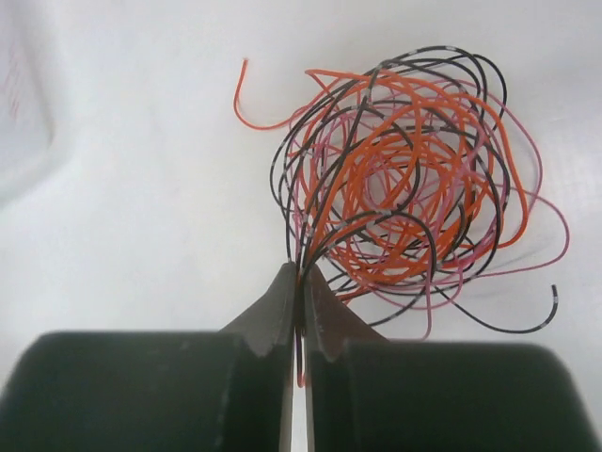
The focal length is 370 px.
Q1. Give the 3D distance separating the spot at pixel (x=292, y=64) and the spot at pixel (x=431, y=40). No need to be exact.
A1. That's roughly 9cm.

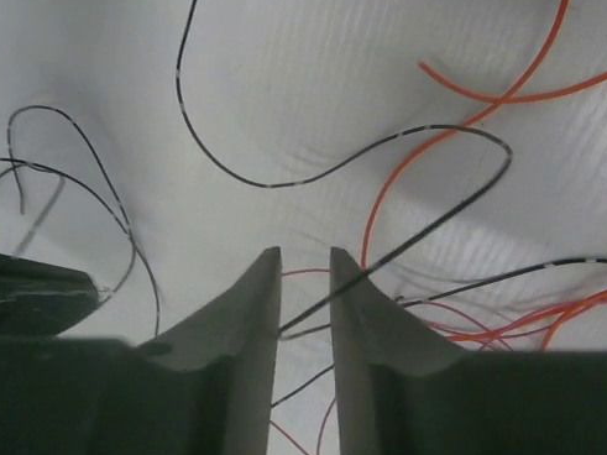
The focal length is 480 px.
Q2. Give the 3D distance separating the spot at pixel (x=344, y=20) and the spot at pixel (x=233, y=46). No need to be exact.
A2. That's roughly 5cm.

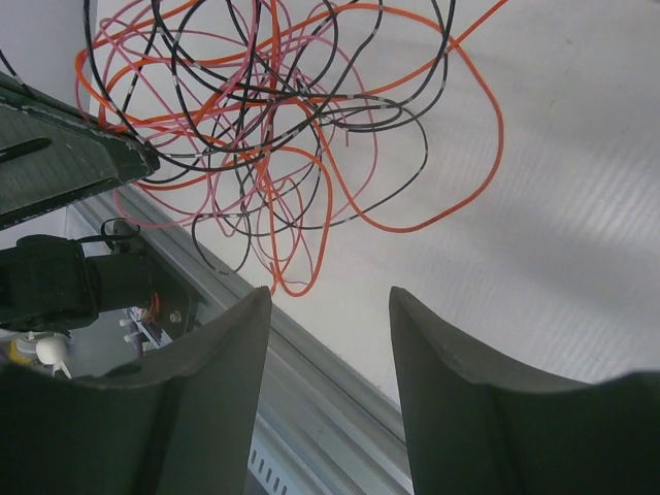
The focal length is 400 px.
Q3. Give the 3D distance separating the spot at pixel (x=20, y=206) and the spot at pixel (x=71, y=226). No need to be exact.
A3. That's roughly 56cm.

